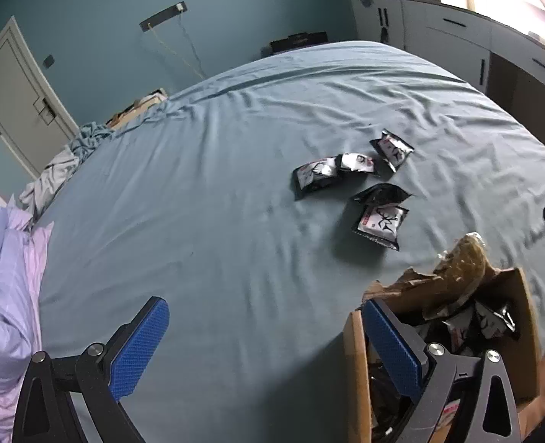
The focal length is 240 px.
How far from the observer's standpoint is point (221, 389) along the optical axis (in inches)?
7.56

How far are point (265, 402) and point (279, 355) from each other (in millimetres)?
52

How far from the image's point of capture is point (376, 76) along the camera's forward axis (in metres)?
0.490

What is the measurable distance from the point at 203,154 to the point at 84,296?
1.168ft

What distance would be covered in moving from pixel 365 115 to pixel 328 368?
422mm

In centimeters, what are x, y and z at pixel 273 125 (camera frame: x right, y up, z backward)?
(0.3, 19.0, -44.1)

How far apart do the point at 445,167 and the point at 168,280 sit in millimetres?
433

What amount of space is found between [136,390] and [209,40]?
1.855 metres

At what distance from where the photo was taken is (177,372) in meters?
0.209

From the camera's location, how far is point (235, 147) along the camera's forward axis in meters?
0.426

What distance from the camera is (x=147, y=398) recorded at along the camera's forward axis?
0.626 ft

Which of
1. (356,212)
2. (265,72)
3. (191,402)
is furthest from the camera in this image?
(265,72)

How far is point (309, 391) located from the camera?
176 mm

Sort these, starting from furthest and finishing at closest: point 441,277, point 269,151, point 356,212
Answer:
point 269,151
point 356,212
point 441,277

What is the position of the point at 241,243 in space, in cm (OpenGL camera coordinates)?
(-3.9, -2.8, -29.3)

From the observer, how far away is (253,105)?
0.525 m

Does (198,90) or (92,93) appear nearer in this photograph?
(198,90)

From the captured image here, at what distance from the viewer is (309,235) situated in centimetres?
27.7

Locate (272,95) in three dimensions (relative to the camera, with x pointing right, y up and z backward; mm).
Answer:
(2, 317, -534)

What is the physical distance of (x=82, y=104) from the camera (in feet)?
4.016

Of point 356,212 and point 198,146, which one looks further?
point 198,146

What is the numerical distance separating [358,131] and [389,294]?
31.4 cm

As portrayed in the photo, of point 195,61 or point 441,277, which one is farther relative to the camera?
point 195,61
